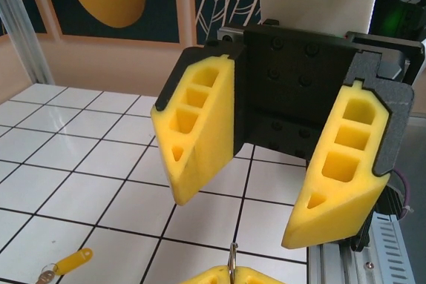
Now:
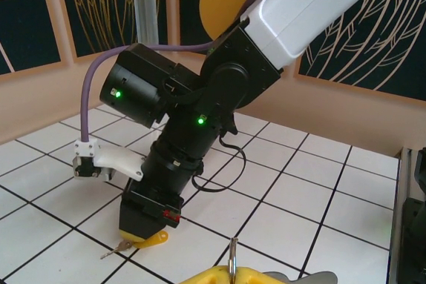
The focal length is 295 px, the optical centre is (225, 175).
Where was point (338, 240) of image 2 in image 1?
[261, 209]
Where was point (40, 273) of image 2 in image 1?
out of view
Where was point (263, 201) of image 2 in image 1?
hidden
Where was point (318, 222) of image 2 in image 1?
[241, 197]
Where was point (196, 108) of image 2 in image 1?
moved
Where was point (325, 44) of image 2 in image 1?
[216, 9]
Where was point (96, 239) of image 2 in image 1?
[11, 278]
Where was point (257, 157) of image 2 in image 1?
hidden
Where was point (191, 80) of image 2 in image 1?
moved
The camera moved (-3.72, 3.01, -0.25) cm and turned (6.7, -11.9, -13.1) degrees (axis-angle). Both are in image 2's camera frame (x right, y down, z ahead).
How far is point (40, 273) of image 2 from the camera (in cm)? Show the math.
Match in image 1: out of view, so can't triangulate
Estimated depth ≈ 34.8 cm
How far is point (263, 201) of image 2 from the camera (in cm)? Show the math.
Match in image 1: hidden, so can't triangulate
Estimated depth ≈ 48.3 cm
